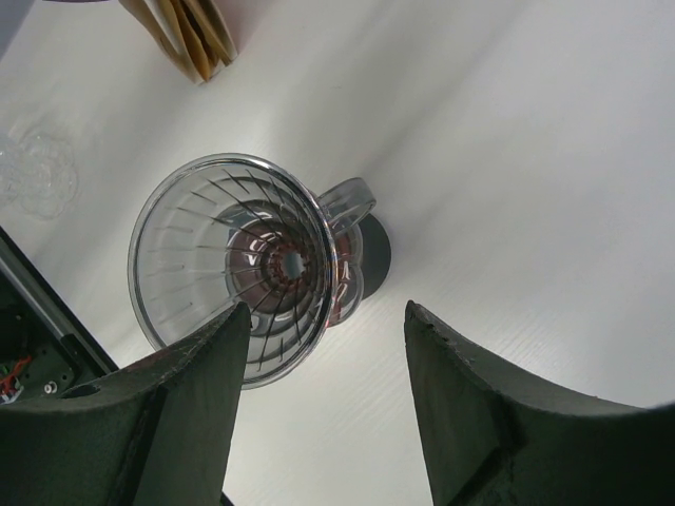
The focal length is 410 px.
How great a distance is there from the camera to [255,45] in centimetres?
40.1

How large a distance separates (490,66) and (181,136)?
303mm

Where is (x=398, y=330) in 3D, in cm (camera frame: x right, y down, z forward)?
(5.4, 6.6, 37.0)

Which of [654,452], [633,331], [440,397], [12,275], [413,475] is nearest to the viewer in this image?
[654,452]

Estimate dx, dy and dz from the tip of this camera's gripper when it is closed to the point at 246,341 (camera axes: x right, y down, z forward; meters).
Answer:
(-0.028, 0.009, -0.007)

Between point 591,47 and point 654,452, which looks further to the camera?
point 591,47

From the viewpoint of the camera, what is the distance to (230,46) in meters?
0.396

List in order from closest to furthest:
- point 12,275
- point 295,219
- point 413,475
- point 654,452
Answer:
point 654,452 < point 295,219 < point 413,475 < point 12,275

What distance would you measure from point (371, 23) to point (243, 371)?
13.61 inches

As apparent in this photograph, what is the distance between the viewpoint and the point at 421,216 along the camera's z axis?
0.361m

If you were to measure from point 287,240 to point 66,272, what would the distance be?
37.6 centimetres

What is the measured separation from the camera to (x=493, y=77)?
0.341m

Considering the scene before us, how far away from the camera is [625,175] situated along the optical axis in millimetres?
317

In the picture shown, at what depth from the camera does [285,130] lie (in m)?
0.394

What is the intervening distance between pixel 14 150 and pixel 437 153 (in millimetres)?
495

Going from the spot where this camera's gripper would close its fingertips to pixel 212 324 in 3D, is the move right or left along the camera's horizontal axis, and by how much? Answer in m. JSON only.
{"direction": "left", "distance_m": 0.031}

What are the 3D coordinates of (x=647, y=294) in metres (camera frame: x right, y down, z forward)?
(0.239, 0.029, 0.315)

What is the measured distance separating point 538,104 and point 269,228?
25.0 cm

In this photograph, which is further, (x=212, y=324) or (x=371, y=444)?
(x=371, y=444)

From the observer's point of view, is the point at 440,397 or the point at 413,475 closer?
the point at 440,397

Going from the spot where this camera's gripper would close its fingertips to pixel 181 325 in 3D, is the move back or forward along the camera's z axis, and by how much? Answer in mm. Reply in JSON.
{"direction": "forward", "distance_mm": 64}

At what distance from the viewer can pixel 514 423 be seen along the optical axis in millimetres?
61

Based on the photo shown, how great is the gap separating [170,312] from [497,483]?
0.180 m

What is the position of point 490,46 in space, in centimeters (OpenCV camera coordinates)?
(12.8, -17.5, 34.1)

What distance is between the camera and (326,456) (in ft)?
1.291

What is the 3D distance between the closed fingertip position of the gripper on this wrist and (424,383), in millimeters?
46

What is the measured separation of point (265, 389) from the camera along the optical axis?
40.9 centimetres
